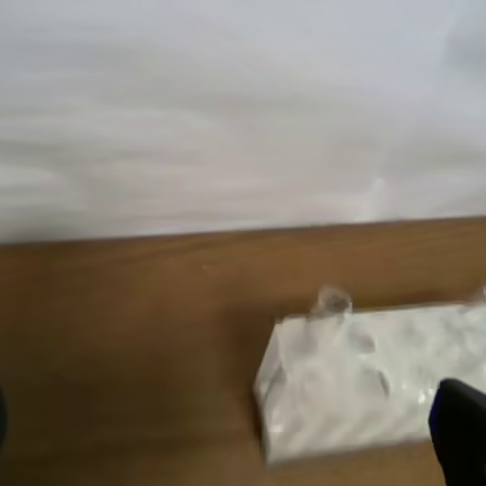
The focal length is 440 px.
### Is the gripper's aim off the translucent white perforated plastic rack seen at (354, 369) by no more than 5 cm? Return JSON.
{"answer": false}

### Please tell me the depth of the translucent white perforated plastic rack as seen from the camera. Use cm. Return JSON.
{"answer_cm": 22.9}

